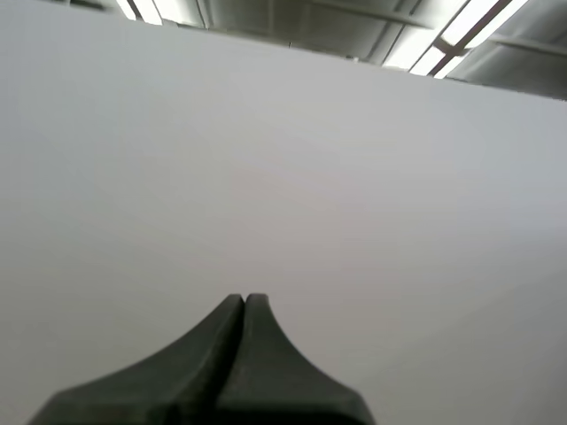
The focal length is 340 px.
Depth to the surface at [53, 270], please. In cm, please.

The depth is 39.8 cm.

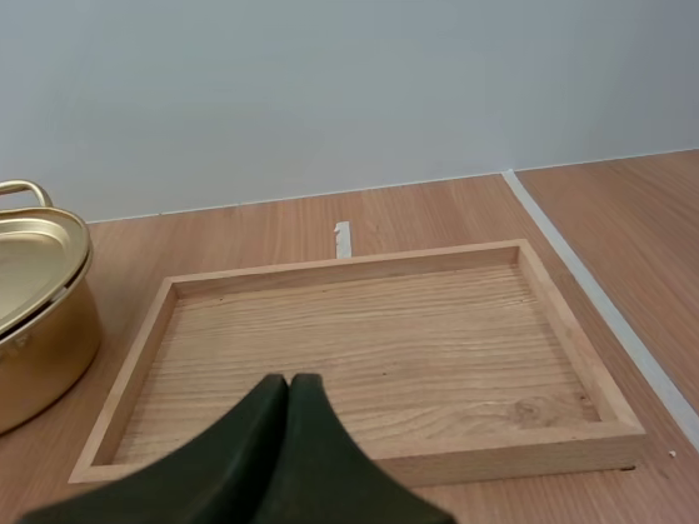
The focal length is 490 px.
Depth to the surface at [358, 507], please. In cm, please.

The depth is 5.7 cm.

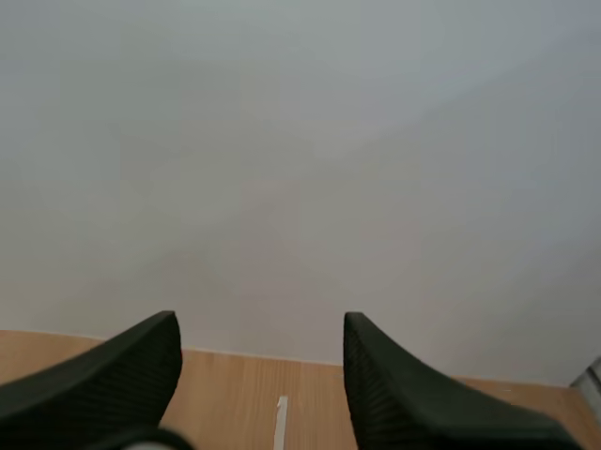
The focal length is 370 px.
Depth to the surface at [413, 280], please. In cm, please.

The depth is 41.7 cm.

